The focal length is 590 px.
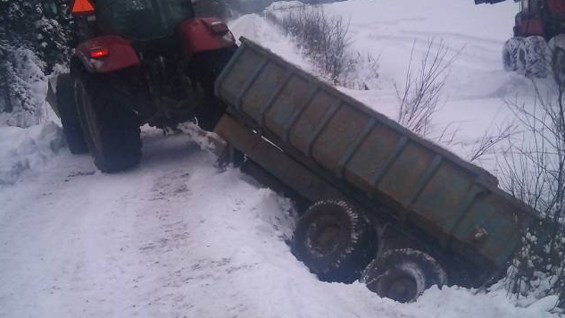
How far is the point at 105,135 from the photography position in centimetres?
785

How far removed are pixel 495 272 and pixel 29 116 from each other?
12753 millimetres

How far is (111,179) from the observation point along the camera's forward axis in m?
7.88

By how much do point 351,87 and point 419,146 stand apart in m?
9.22

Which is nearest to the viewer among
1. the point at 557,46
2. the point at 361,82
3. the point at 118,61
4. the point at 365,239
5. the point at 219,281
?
the point at 219,281

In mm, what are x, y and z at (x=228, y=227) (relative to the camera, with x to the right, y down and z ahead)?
(-507, 648, 5636)

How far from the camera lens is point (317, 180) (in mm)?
6383

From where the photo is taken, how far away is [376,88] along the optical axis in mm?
14912

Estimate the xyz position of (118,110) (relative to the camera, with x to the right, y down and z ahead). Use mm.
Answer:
(-2171, -643, 7898)

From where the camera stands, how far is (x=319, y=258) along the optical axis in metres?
5.58

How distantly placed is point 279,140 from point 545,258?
2.96 m

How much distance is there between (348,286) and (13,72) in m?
14.3

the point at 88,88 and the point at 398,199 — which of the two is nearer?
the point at 398,199

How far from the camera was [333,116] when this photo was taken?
5963 millimetres

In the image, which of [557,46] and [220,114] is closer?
[220,114]

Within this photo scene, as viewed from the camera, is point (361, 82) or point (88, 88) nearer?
point (88, 88)

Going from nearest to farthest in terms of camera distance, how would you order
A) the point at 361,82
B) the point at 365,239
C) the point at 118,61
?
the point at 365,239 → the point at 118,61 → the point at 361,82

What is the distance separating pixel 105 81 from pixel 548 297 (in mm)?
5901

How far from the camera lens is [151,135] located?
10.4 m

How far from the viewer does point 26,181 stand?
8.16m

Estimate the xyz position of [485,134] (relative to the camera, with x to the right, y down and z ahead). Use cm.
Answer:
(293, -35, 852)

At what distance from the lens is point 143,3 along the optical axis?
850 centimetres

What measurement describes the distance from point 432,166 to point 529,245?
41.2 inches
